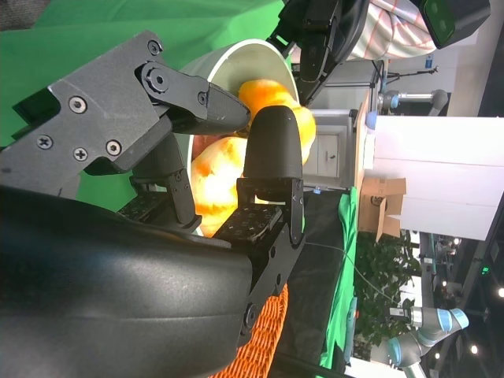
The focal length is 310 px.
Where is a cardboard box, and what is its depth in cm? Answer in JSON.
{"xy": [380, 201], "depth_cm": 227.7}
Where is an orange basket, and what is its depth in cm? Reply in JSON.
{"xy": [253, 361], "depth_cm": 41.3}
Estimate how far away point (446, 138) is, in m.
2.153
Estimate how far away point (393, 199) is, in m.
2.333
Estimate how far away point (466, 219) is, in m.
2.449
